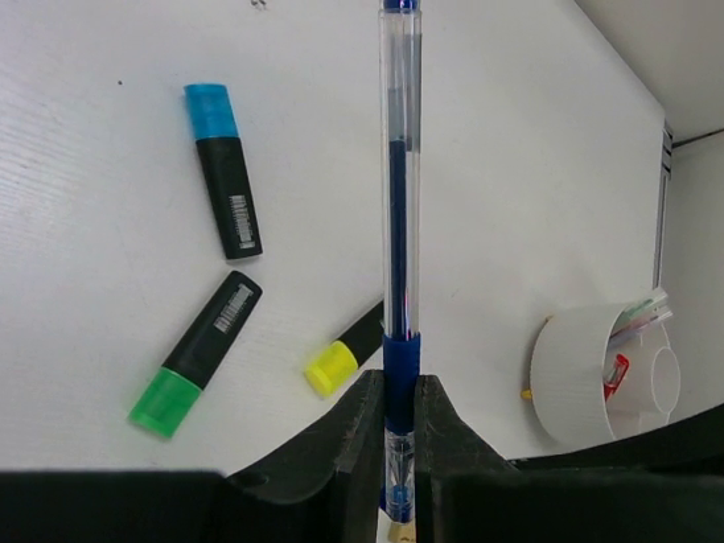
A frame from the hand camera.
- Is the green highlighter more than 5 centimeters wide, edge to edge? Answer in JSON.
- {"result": false}
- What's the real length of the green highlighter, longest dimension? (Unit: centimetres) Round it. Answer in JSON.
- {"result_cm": 10}
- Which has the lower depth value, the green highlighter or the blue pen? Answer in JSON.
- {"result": "blue pen"}
